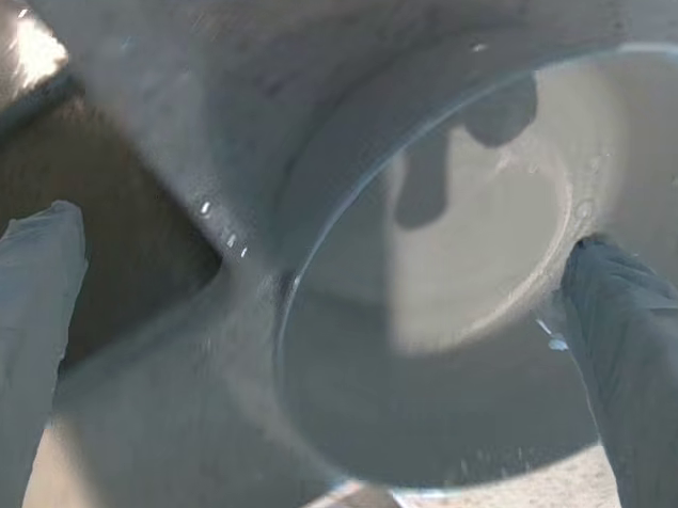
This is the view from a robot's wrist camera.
distance camera point (335, 324)
Give it in centimetres. Digits only.
=> 19.9
Could you estimate how far point (82, 57) is from the camera, in centimetres? Digits only.
=> 15.2
Please compare point (471, 456) and point (146, 0) and say which is nearer to the camera.
=> point (146, 0)
How far off is point (317, 139) from point (146, 0), in centimetres? Digits only.
=> 5.2
Where along the depth axis is point (317, 139), counting from the camera, in centimetres? Digits only.
=> 17.4
